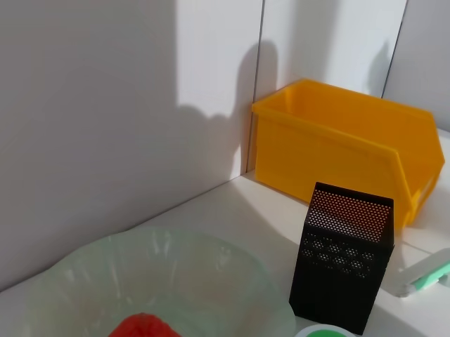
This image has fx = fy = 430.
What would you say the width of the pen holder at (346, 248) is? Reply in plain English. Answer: Around 7.0 cm, I'd say.
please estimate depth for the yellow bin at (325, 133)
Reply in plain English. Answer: Looks like 48.9 cm.
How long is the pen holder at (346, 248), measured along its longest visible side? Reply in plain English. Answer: About 12.5 cm.
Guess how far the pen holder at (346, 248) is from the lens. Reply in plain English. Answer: Approximately 35.6 cm.
